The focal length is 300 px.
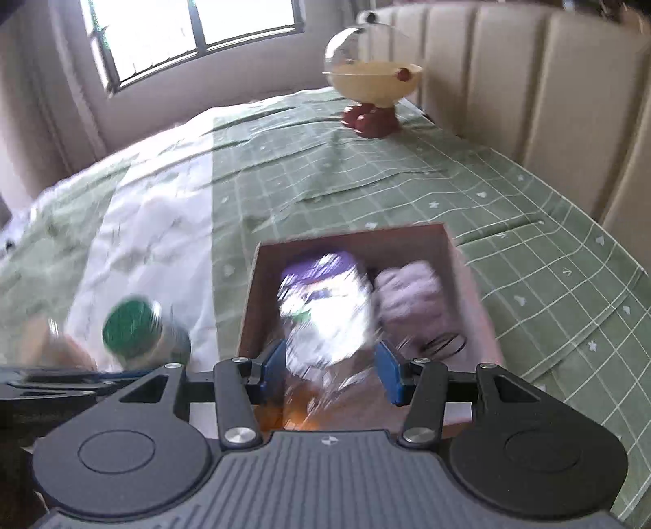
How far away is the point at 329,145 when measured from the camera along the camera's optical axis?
0.593m

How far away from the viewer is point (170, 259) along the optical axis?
40.9 centimetres

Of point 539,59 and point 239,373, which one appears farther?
point 539,59

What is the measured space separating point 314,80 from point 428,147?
156.7 centimetres

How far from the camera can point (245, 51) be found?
149.0cm

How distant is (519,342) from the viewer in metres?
0.252

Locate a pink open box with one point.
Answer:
(460, 252)

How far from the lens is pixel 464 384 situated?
3.13 inches

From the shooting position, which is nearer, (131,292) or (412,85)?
(131,292)

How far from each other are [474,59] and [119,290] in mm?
758

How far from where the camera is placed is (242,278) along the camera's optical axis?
36.4 centimetres

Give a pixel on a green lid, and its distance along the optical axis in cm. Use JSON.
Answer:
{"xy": [138, 334], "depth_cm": 23.0}

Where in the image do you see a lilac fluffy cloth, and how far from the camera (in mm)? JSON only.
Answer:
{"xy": [411, 297], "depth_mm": 236}

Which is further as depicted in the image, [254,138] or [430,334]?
[254,138]

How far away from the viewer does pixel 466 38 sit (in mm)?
428

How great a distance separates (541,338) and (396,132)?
556 mm

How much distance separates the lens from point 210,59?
1.459m

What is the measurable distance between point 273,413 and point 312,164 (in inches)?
18.13

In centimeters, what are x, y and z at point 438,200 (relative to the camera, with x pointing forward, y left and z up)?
(42.1, -16.0, 11.2)

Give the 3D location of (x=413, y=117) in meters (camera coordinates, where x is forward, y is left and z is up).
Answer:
(0.687, -0.216, 0.410)
